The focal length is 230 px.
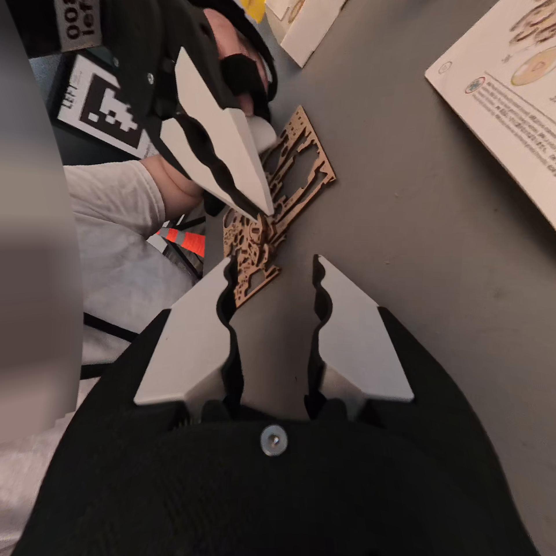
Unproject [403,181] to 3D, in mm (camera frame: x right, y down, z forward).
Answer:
(74, -57, 138)

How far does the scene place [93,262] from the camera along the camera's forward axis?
0.298m

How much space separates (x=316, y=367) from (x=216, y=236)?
0.331 meters

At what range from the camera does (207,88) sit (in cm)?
13.2

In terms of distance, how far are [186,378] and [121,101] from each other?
996 mm

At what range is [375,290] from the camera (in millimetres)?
136

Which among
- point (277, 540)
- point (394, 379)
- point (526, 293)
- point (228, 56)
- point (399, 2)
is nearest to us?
point (277, 540)

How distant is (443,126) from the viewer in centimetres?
12.7

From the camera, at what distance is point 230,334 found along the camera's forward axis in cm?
8.2

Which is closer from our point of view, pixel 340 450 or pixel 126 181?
pixel 340 450

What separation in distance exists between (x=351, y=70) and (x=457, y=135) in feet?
0.445

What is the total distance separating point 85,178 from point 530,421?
0.474 meters

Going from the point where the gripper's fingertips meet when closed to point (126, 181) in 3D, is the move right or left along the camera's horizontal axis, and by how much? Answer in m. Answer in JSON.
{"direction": "left", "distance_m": 0.231}

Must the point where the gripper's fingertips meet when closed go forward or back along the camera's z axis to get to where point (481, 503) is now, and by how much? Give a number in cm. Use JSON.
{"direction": "back", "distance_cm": 10.9}

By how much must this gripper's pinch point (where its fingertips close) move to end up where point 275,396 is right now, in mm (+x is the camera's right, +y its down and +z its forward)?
(-1, 104, 26)

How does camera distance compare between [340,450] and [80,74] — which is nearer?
[340,450]

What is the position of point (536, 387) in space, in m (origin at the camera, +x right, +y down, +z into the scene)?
(0.089, 0.038, 0.080)

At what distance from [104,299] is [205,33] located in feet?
0.932

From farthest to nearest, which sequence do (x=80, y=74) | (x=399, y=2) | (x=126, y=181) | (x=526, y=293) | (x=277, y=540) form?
(x=80, y=74), (x=126, y=181), (x=399, y=2), (x=526, y=293), (x=277, y=540)

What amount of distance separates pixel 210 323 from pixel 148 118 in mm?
177

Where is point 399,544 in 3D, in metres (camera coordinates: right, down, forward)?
(0.020, 0.043, 0.038)

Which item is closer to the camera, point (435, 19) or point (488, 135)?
point (488, 135)

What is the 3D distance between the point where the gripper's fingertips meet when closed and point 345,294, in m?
0.065

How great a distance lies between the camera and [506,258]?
0.310ft

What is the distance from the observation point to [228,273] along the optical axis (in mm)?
117

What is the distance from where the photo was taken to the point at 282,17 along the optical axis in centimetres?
36.2

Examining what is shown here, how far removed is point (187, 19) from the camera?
12.1cm
